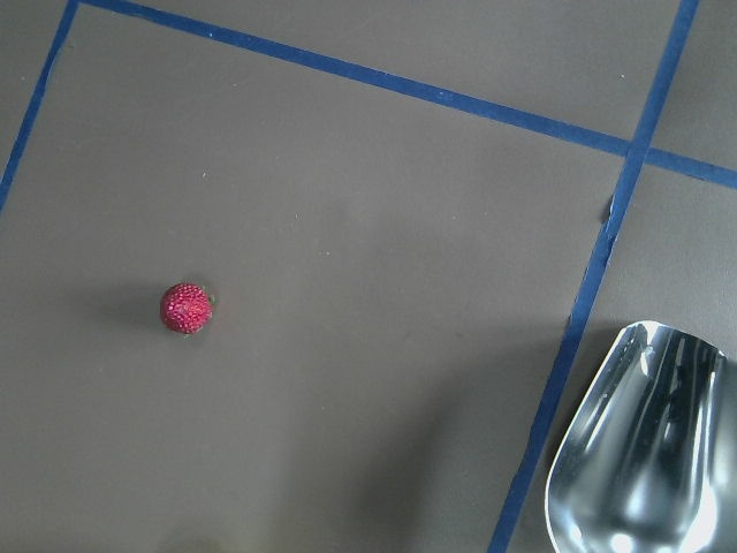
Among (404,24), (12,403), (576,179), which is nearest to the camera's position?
(576,179)

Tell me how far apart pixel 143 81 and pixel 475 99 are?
8.94 inches

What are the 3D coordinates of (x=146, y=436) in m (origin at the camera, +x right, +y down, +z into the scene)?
(-0.147, 0.106, 0.351)

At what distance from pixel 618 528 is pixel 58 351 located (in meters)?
0.365

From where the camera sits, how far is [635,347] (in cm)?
29.9

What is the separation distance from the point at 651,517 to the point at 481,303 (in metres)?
0.143

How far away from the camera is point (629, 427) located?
28.9cm

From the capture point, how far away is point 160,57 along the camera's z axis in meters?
0.368

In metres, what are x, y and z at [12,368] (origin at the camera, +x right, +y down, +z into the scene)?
(-0.250, 0.065, 0.370)

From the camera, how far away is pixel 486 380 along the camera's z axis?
1.047 ft

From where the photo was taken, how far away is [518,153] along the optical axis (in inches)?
12.80

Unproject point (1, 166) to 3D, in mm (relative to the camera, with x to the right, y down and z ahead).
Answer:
(-265, -78, 381)

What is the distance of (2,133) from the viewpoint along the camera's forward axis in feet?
1.259

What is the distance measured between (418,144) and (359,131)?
0.039 metres

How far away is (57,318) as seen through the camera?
0.367 m

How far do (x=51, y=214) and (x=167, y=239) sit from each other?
3.57 inches

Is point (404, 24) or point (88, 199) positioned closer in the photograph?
point (404, 24)

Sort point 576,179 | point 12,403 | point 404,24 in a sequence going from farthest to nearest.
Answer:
point 12,403
point 404,24
point 576,179

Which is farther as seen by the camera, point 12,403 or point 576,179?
point 12,403

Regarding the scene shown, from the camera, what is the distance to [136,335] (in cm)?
35.7

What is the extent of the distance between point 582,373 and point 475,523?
10.9 centimetres

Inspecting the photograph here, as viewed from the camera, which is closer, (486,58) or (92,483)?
(486,58)

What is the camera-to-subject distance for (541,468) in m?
0.311
